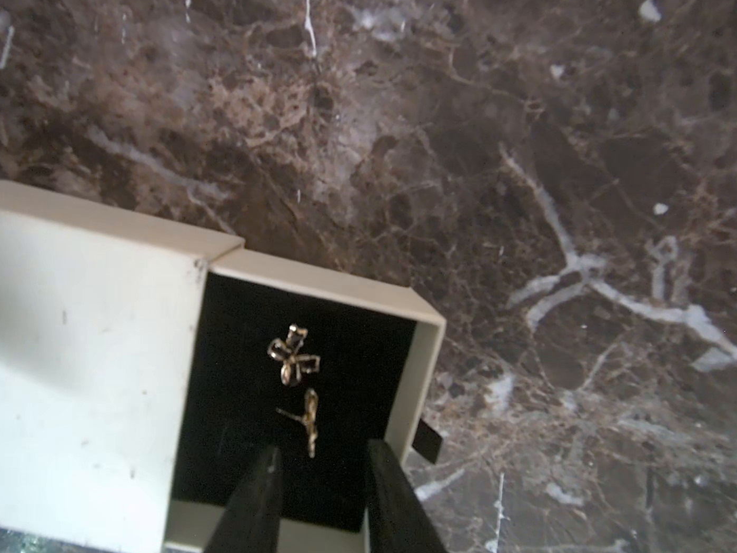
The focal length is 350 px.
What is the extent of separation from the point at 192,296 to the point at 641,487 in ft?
0.57

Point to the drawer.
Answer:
(322, 287)

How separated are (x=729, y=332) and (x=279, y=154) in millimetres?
166

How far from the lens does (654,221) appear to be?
0.428ft

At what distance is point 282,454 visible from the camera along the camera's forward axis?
0.387 ft

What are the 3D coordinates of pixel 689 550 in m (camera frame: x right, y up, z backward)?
(0.121, -0.098, -0.157)

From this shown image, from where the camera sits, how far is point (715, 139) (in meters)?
0.13

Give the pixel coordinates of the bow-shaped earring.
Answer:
(292,356)

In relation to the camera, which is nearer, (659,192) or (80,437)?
(80,437)

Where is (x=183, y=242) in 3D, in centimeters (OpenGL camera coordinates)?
(-4.8, 0.8, -8.6)

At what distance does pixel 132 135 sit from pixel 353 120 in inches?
2.79

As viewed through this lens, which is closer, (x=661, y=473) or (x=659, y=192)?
(x=659, y=192)

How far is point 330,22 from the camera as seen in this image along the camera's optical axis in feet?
0.34

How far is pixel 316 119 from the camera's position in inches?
4.30

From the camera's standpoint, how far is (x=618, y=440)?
0.14m

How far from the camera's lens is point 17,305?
72 millimetres

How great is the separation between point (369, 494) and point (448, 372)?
54mm

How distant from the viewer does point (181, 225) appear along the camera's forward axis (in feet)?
0.34

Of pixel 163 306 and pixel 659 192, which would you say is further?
pixel 659 192
